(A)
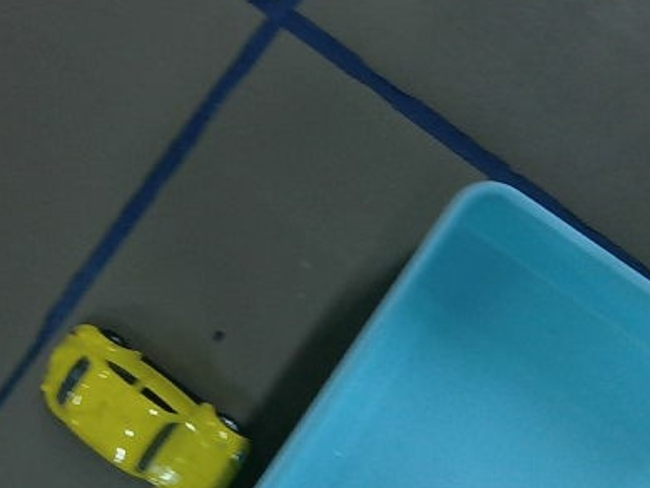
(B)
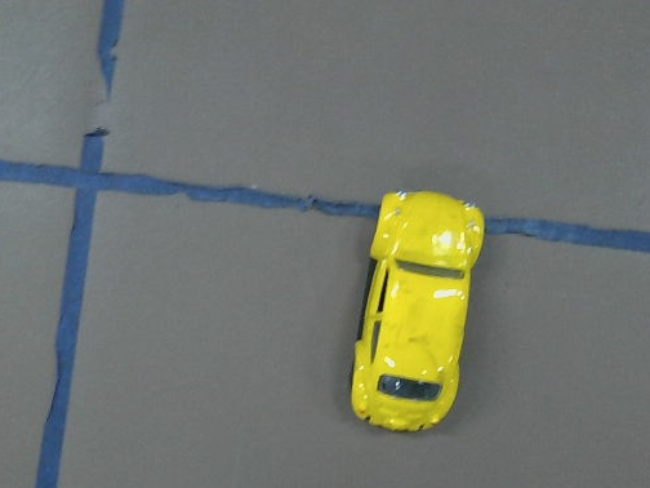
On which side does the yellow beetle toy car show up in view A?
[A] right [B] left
B
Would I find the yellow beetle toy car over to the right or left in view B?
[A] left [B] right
B
